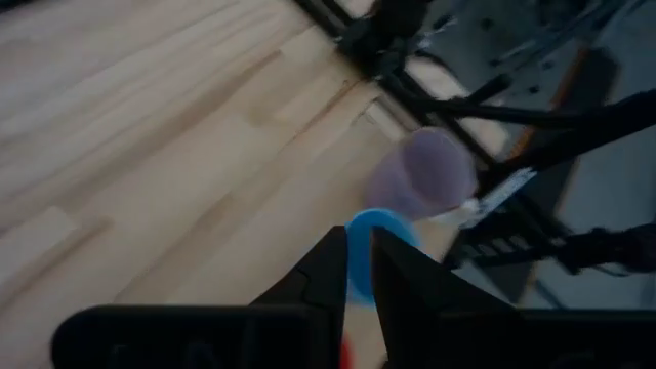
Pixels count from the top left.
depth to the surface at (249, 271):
46.6 centimeters
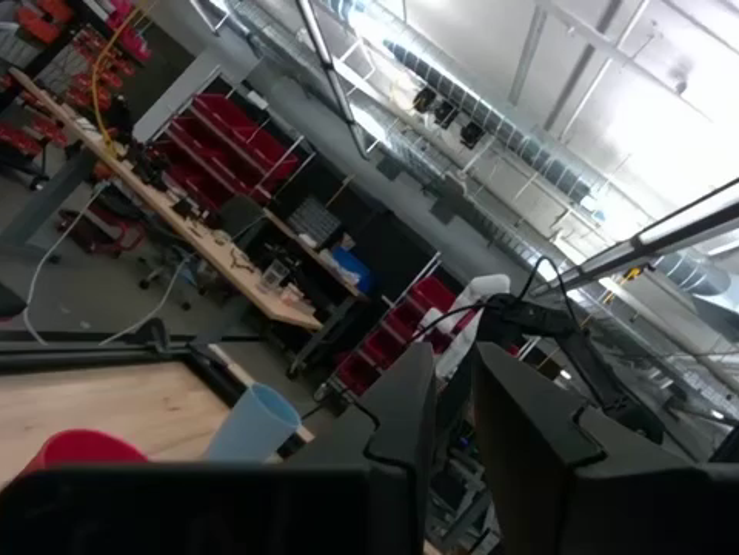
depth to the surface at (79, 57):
290.0 centimeters
